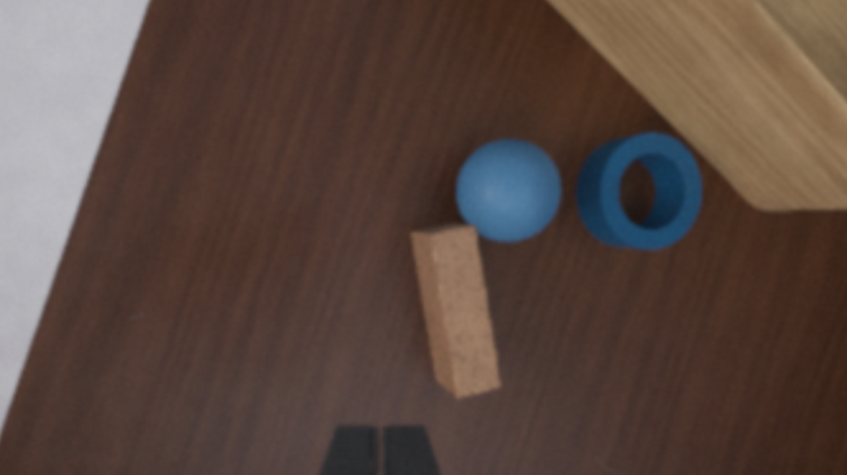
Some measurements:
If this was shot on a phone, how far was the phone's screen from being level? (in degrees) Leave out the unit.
17

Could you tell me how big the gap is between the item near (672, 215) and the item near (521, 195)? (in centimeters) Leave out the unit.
2.1

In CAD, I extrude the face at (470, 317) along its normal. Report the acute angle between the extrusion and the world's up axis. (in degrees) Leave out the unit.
0

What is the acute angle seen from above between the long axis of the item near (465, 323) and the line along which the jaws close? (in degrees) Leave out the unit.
79

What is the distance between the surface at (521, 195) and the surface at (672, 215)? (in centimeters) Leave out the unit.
8.5

